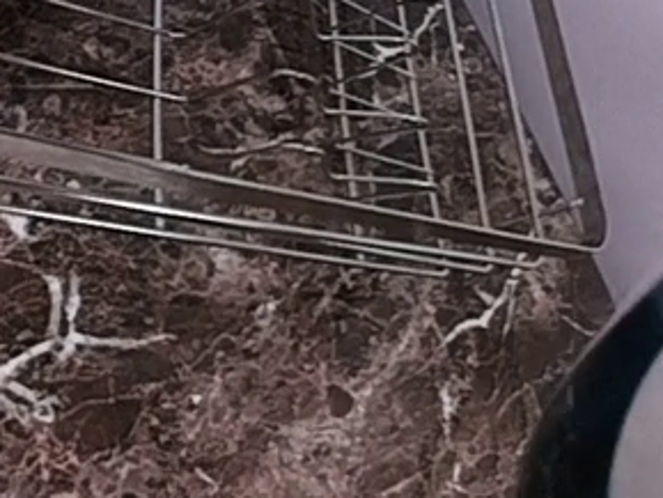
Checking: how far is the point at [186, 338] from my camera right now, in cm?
32.0
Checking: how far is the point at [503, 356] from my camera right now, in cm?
46.6
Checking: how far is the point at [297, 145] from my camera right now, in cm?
39.5
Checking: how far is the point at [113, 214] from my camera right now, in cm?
31.2
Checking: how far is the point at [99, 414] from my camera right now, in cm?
28.3
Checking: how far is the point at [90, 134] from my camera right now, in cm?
31.3
